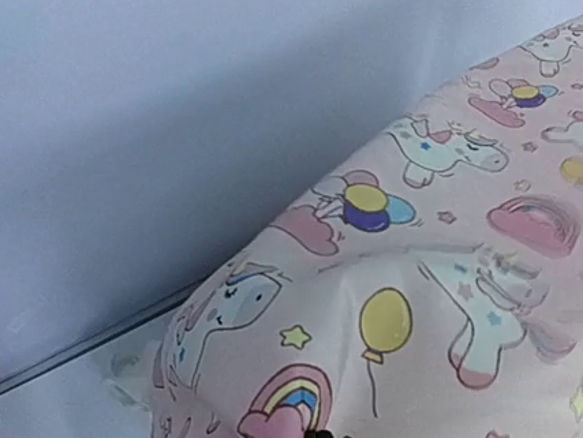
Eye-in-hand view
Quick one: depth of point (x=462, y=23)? Estimated at 490mm.
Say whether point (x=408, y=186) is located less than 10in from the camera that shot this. Yes
